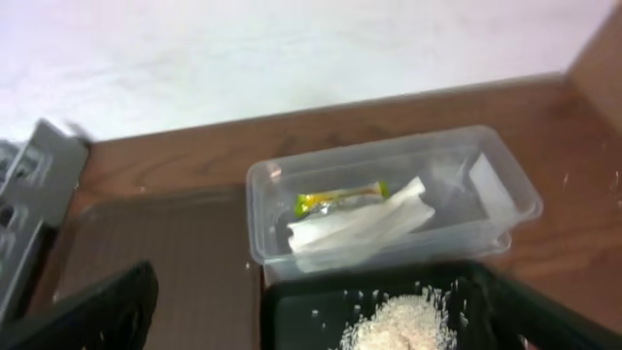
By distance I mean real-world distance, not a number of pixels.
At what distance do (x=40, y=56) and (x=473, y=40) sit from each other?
667mm

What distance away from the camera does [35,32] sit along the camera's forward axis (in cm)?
42.1

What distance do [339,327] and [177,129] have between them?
0.44 metres

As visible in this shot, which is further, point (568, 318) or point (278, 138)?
point (278, 138)

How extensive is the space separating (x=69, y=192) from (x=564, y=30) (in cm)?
87.3

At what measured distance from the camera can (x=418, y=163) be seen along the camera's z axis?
46.7cm

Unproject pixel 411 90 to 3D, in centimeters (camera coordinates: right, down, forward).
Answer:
(19.5, -15.6, 59.4)

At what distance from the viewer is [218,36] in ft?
1.51

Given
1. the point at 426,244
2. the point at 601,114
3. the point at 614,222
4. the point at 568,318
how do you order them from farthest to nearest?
the point at 601,114 → the point at 614,222 → the point at 426,244 → the point at 568,318

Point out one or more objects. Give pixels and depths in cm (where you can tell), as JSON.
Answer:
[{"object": "white napkin", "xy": [355, 228], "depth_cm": 43.2}, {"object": "green-and-yellow wrapper", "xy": [339, 199], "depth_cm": 44.4}, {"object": "black tray", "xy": [301, 310], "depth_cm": 38.9}, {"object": "clear tub", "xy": [515, 194]}]

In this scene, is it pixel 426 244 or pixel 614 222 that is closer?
pixel 426 244

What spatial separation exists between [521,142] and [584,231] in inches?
6.44

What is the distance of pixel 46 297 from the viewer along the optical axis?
0.42 m

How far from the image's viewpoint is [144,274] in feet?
0.28

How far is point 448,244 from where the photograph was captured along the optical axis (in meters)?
0.38

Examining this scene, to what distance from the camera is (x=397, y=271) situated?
406 mm

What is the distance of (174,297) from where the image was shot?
0.41 m

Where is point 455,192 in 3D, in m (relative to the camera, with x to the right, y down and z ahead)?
(0.218, 0.027, 0.466)
